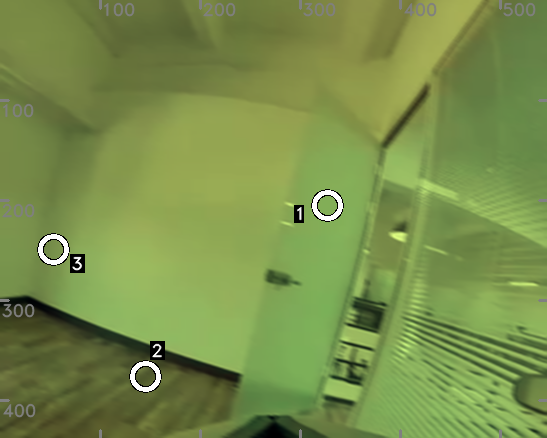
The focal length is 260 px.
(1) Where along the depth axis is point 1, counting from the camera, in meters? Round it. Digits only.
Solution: 1.8
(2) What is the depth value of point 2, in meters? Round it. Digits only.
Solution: 1.6
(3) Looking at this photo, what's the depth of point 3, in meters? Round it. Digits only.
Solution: 2.3
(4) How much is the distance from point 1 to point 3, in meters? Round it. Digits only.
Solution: 2.7
